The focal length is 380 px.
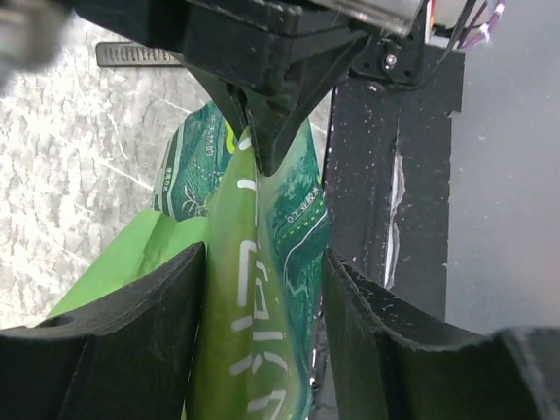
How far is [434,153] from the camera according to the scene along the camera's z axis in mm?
350

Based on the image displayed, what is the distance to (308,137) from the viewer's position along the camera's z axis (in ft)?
0.695

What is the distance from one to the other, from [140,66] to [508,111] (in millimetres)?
352

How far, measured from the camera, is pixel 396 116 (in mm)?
355

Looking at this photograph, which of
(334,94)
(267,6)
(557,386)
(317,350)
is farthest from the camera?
(334,94)

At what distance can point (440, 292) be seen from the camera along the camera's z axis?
1.060 feet

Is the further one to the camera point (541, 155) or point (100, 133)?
point (541, 155)

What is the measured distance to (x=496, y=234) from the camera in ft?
1.114

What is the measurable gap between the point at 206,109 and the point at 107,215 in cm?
14.4

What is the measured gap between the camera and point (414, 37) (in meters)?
0.369

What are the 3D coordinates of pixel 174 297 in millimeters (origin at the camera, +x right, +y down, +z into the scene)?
(-29, 24, 103)

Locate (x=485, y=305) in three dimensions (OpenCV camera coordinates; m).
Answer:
(0.177, 0.082, 0.325)

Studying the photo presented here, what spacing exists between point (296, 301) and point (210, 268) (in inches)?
3.88

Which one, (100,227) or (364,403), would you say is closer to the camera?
(364,403)

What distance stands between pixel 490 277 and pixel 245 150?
28.4 centimetres

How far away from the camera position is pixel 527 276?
334 mm

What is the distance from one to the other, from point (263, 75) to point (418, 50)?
0.350 meters

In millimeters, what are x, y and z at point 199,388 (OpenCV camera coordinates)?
(-25, 55, 116)

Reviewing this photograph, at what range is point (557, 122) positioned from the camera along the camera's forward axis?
1.215 ft

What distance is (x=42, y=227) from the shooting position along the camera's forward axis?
30.6 cm

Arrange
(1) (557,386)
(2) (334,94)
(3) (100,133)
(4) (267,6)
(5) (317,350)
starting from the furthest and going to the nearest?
(2) (334,94) → (3) (100,133) → (5) (317,350) → (4) (267,6) → (1) (557,386)

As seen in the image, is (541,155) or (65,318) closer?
(65,318)

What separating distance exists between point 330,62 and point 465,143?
0.265m
